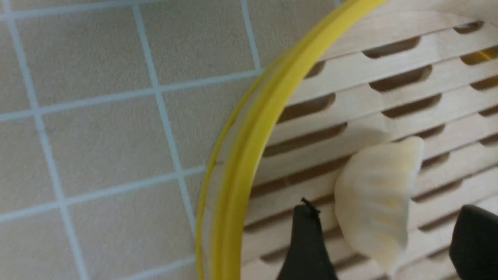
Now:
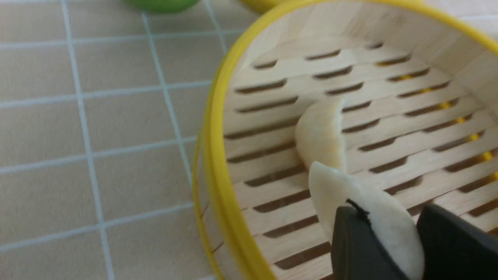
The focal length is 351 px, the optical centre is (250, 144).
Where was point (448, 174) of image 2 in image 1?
out of view
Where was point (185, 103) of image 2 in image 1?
[187, 114]
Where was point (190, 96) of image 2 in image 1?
[195, 101]
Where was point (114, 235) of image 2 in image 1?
out of view
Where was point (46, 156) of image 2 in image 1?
[3, 209]
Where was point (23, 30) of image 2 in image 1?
out of view
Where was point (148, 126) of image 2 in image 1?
[136, 153]
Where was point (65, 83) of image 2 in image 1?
[15, 90]
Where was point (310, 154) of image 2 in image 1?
[356, 228]
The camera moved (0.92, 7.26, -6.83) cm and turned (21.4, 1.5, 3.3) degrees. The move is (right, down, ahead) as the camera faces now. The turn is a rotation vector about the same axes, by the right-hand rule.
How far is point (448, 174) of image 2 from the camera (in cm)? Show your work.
Same point in image 1: out of view, so can't triangulate
Depth ≈ 21.3 cm
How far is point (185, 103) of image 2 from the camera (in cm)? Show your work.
Same point in image 1: (187, 114)
Lens distortion: small
Corrected for the turn = (187, 114) rotated by (-21.4, -1.5, -3.3) degrees = (177, 252)
Shift in y = 252 − 103 = 149 px
Pixels from centre = 252 − 144 = 108 px
Depth = (focal length × move down − pixels from centre × move ahead) / shift = (351 × 7.26 − 108 × (-6.83)) / 149 = (2548.26 − (-737.64)) / 149 = 3285.9 / 149 = 22.1 cm
